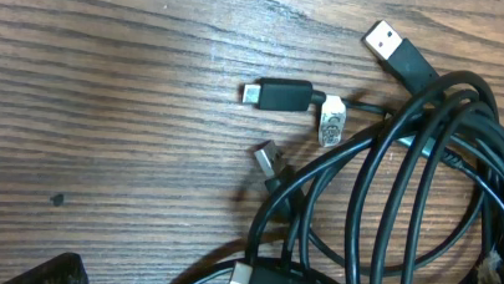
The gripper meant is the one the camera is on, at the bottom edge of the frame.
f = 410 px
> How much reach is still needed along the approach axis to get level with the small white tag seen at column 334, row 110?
approx. 8.4 cm
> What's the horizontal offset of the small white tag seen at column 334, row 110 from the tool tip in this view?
right by 2.0 cm
